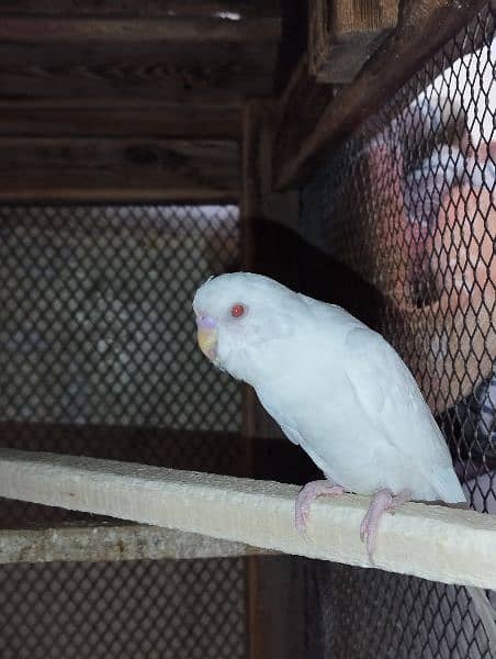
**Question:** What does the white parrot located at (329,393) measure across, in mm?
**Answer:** 46 millimetres

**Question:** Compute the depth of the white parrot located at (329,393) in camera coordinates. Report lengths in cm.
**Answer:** 43.4 centimetres

